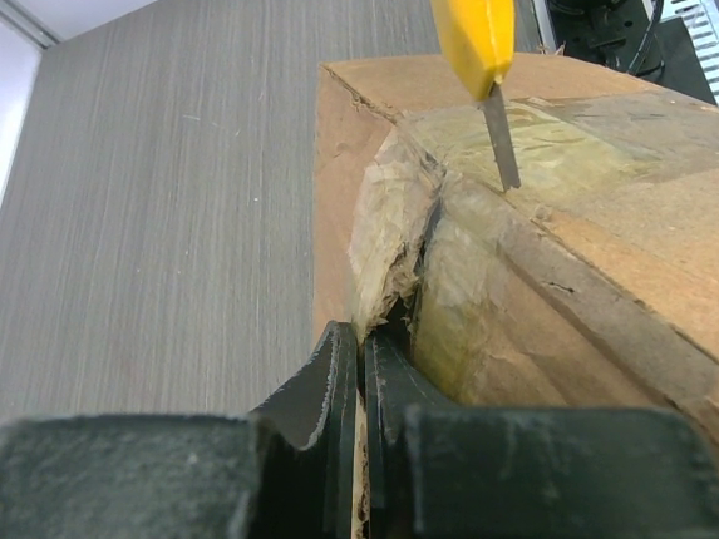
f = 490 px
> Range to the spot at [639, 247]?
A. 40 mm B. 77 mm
B
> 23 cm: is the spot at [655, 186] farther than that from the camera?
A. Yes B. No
B
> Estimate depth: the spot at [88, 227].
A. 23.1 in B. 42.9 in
A
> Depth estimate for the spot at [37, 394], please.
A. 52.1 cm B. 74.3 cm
A
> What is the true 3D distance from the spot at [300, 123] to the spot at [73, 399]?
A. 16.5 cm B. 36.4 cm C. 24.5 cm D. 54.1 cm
B
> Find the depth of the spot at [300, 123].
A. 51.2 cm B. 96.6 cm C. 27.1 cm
A
